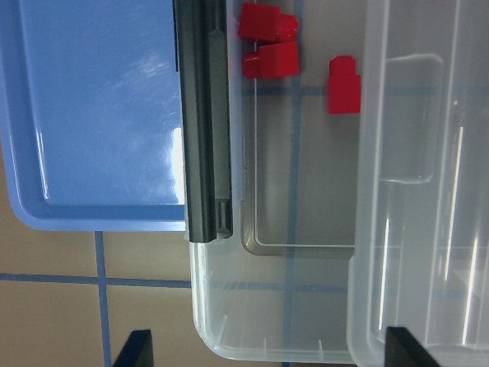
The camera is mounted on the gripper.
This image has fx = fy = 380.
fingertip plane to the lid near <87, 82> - 29.6 centimetres
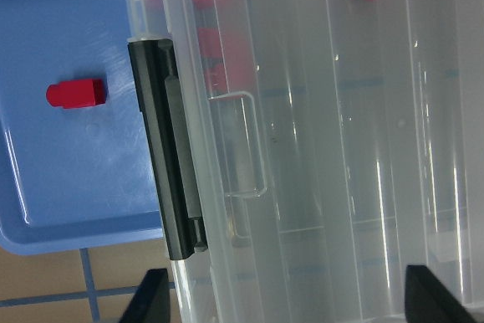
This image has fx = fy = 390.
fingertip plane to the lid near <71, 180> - 31.7 centimetres
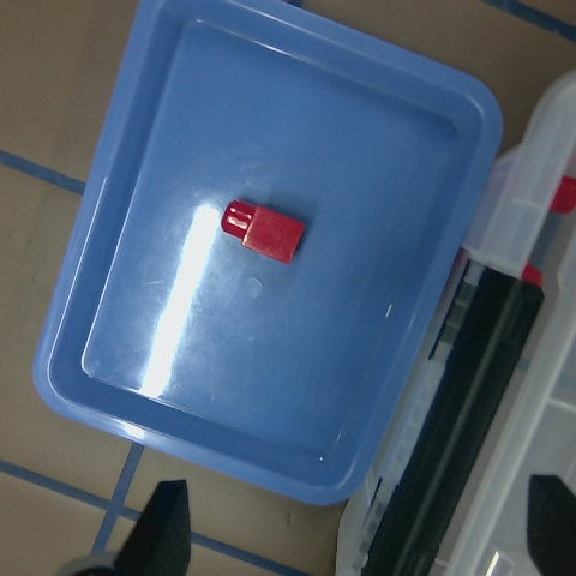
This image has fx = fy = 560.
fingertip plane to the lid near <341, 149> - 27.4 centimetres
